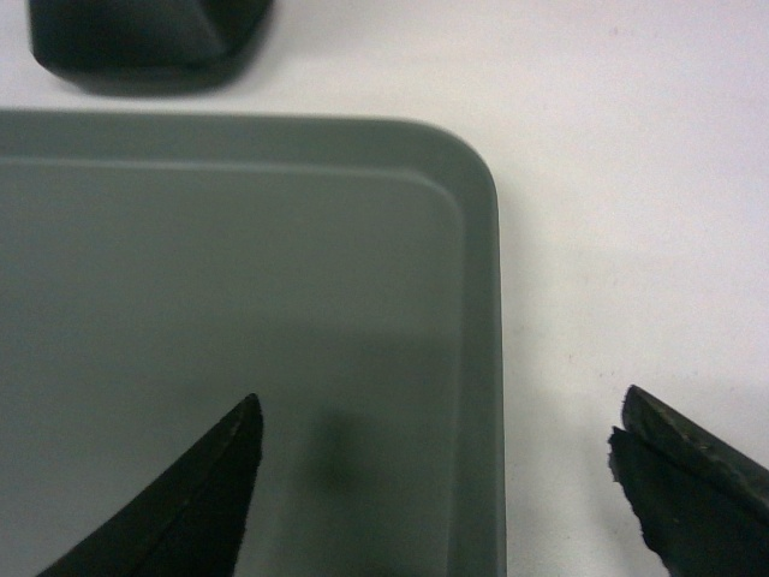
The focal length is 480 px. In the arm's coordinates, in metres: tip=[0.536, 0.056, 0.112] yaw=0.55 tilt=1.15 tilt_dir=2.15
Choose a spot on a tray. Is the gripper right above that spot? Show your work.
Tray: pixel (196, 263)
Where the gripper would land: (435, 439)
Error right in the picture: about -0.074 m
Error up in the picture: about 0.056 m
Picture right, in the arm's axes = (cos(yaw), sin(yaw)) = (cos(0.55), sin(0.55)) = (0.853, 0.523)
Picture up, in the arm's axes = (-sin(yaw), cos(yaw)) = (-0.523, 0.853)
Move = error right * picture right + error up * picture up = -0.074 * (0.853, 0.523) + 0.056 * (-0.523, 0.853) = (-0.092, 0.009) m
New position = tip + move = (0.536, 0.056) + (-0.092, 0.009) = (0.444, 0.065) m
Distance to move = sqrt((-0.092)^2 + 0.009^2) = 0.092 m
Lined up (within 0.02 m)? 0.092 >= 0.02, so no
